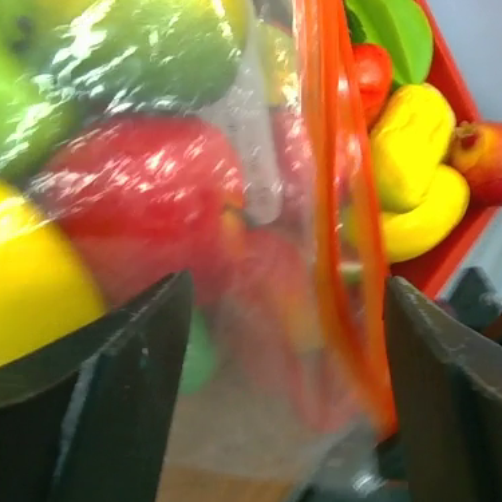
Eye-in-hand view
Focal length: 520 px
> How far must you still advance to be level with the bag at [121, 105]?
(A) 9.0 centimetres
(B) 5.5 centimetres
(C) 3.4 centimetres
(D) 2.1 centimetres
(B)
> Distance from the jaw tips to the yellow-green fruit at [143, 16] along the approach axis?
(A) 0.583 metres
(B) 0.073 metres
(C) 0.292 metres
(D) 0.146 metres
(B)
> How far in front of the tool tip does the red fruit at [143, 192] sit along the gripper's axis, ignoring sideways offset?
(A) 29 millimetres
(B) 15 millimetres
(A)
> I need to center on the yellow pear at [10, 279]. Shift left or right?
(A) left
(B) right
(A)
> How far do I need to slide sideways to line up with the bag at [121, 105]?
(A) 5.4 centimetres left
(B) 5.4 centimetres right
(A)
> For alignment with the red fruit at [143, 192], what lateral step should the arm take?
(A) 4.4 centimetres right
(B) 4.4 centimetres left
(B)
